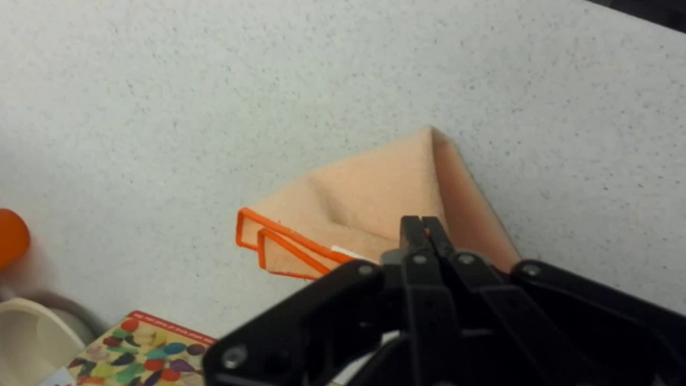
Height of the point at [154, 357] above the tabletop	2 inches
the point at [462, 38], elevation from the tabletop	0 inches
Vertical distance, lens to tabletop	11 inches
